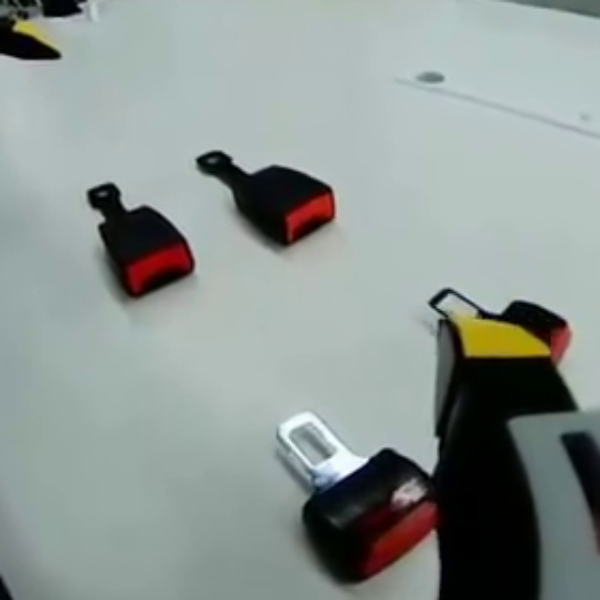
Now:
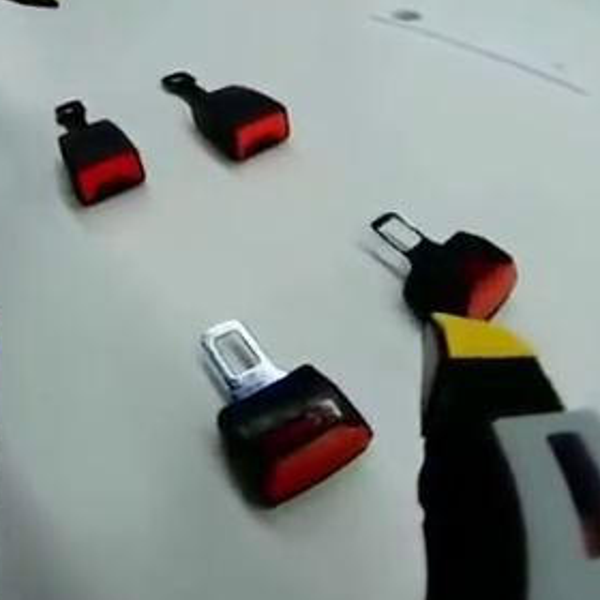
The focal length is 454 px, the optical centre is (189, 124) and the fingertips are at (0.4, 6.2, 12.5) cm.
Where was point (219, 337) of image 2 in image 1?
[294, 430]
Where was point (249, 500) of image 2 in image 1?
[337, 578]
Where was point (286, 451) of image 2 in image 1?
[377, 534]
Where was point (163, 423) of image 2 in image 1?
[243, 517]
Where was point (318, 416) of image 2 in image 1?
[404, 498]
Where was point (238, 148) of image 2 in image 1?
[288, 233]
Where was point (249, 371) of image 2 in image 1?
[328, 461]
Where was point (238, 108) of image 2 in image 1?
[284, 190]
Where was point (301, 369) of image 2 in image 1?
[381, 454]
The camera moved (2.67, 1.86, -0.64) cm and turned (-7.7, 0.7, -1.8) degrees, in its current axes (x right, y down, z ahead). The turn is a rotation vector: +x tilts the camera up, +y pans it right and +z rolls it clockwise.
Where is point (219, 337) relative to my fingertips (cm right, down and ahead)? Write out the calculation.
In image 1: (294, 430)
Lens distortion: too large to triangulate
Depth ≈ 19.6 cm
Right of the camera ≈ 1.4 cm
Down from the camera ≈ 10.0 cm
From the fingertips = (right, down, depth) - fingertips = (1.4, 10.0, 19.6) - (0.4, 6.2, 12.5) = (1.0, 3.8, 7.1) cm
Between the fingers? no
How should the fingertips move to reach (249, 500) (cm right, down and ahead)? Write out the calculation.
In image 1: (337, 578)
Lens distortion: too large to triangulate
Depth ≈ 13.1 cm
Right of the camera ≈ 2.3 cm
Down from the camera ≈ 14.7 cm
From the fingertips = (right, down, depth) - fingertips = (2.3, 14.7, 13.1) - (0.4, 6.2, 12.5) = (1.9, 8.5, 0.6) cm
Between the fingers? no
